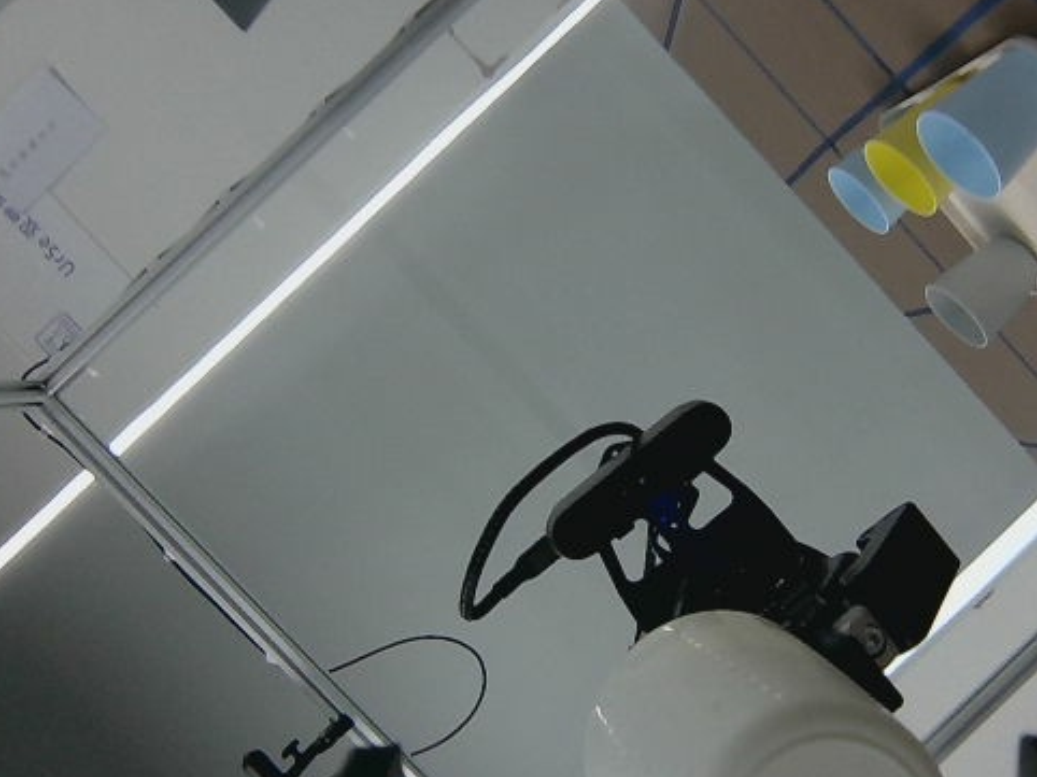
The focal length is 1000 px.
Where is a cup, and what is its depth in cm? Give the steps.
Location: (997, 121)
Opposite edges: (966, 86), (1031, 151)
Size in the image = √((1031 - 966)² + (151 - 86)²) = 92 px
Real size ≈ 6.1 cm
Depth = focal length · real size / size in the image = 1000 · 6.1 / 92 = 66.3 cm
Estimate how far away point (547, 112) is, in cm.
238.8
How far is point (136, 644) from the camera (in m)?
2.30
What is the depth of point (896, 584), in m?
0.42
